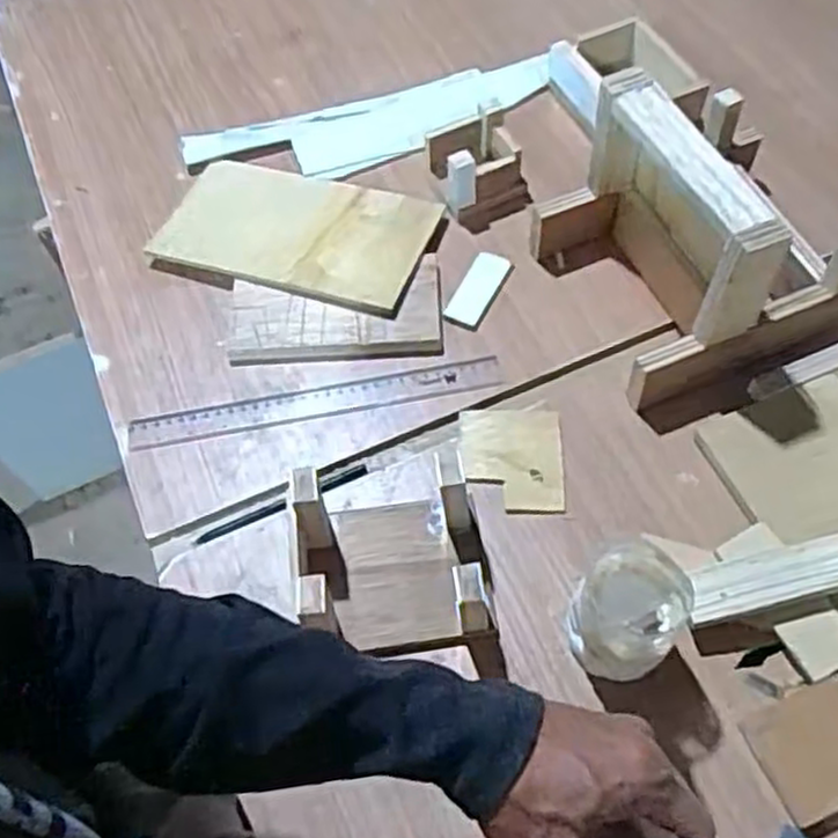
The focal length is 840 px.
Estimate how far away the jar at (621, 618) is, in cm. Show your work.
Endpoints: (666, 553), (587, 673)
Physical size ≈ 9.0 cm
Size in pixels = √((666 − 587)² + (673 − 553)²) = 144 px
Depth = focal length × physical size ÷ size in pixels = 840 × 9.0 ÷ 144 = 52.5 cm
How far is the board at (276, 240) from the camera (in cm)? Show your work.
Endpoints: (172, 213), (421, 261)
Physical size ≈ 22.9 cm
Size in pixels = √((421 − 172)² + (261 − 213)²) = 254 px
Depth = focal length × physical size ÷ size in pixels = 840 × 22.9 ÷ 254 = 75.7 cm
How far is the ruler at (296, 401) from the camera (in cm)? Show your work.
Endpoints: (128, 436), (499, 370)
Physical size ≈ 30.5 cm
Size in pixels = √((499 − 128)² + (436 − 370)²) = 377 px
Depth = focal length × physical size ÷ size in pixels = 840 × 30.5 ÷ 377 = 68.0 cm
